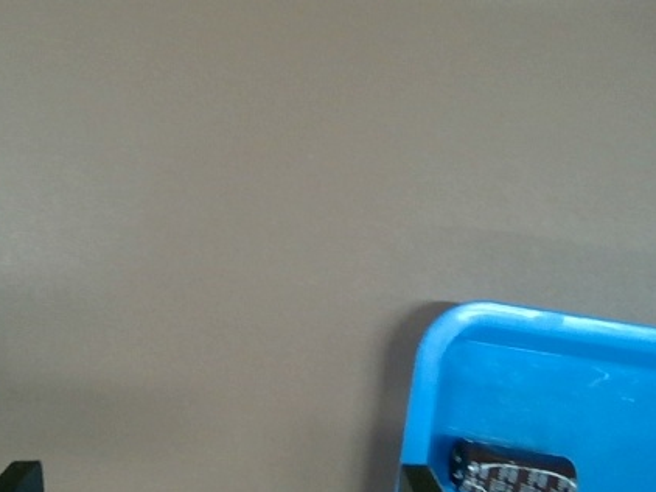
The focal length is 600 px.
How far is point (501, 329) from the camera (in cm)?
32.9
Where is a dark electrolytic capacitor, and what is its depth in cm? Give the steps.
Location: (499, 472)
Edge pixels: (450, 463), (575, 487)
Size in the image = √((575 - 450)² + (487 - 463)²) = 127 px
Actual size ≈ 6.5 cm
Depth = focal length · actual size / size in the image = 600 · 6.5 / 127 = 30.7 cm
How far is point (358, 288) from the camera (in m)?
0.36
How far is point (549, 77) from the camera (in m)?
0.36
